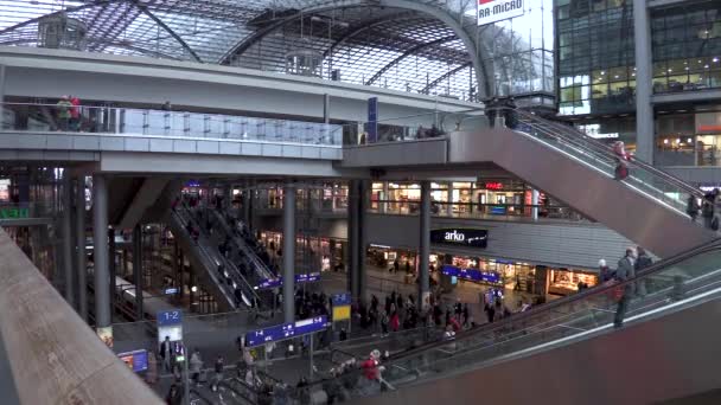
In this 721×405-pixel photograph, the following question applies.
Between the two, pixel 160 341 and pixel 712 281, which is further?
pixel 160 341

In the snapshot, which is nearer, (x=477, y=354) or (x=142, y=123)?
(x=477, y=354)

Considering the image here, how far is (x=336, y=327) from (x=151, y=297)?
52.3 feet

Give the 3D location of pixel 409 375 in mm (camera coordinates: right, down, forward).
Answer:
(969, 3421, 11328)

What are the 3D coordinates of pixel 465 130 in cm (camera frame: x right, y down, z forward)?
(277, -190, 1521)

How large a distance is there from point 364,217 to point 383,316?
21.9ft

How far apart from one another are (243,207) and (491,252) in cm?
1836

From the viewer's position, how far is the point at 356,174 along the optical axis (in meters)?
21.1

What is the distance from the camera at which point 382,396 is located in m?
11.4

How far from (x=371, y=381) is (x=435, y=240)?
20717 millimetres

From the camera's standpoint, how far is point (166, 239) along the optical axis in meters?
37.6

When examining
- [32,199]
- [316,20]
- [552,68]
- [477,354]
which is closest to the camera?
[477,354]

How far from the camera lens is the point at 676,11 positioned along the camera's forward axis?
31969 millimetres

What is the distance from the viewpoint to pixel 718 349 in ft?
21.3

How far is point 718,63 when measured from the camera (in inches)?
1231

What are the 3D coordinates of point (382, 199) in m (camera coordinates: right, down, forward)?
(1.53, -0.21, 40.03)

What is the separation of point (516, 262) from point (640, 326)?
22.0 metres

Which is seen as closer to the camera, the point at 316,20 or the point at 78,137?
the point at 78,137

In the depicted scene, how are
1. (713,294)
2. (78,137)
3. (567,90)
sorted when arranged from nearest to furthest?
(713,294) < (78,137) < (567,90)

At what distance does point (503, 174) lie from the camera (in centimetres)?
2103

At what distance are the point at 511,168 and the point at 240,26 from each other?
42397 mm

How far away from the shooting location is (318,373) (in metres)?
16.6

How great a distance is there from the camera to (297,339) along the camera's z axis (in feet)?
67.3
